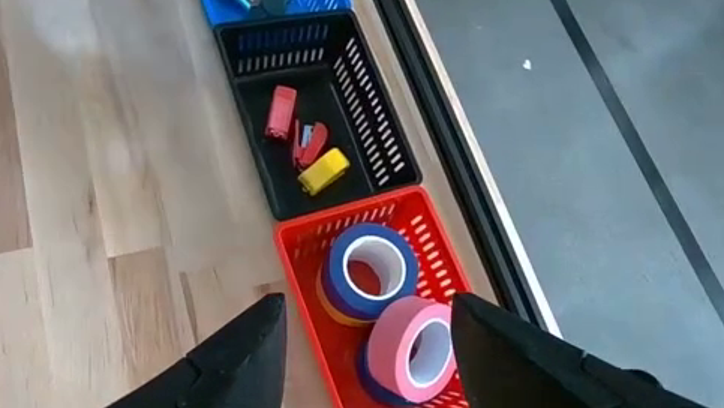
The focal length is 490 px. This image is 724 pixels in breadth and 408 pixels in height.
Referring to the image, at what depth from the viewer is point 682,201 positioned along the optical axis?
1735mm

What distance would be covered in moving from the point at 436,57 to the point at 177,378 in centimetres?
45.1

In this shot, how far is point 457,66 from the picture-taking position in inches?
65.57

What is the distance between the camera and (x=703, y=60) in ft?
6.870

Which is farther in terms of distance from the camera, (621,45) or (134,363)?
(621,45)

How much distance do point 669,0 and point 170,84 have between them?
2.453m

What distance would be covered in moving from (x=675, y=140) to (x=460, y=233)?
1.804 m

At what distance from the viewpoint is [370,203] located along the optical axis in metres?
0.329

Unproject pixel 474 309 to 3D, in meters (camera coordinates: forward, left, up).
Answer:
(0.095, -0.022, -0.021)

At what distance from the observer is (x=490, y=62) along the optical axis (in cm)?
172.4

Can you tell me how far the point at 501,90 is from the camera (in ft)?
5.518

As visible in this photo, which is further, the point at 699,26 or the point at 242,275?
the point at 699,26

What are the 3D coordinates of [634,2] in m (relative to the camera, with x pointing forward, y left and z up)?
(2.126, -1.128, 0.835)

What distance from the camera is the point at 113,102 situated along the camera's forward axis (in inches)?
14.42

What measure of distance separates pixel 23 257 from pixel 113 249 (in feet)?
0.185

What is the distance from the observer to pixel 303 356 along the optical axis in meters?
0.334

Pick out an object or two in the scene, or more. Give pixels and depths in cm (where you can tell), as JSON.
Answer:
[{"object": "blue roll", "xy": [364, 264]}, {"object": "pink roll", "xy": [411, 351], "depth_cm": 30.2}, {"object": "red basket", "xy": [329, 356]}]
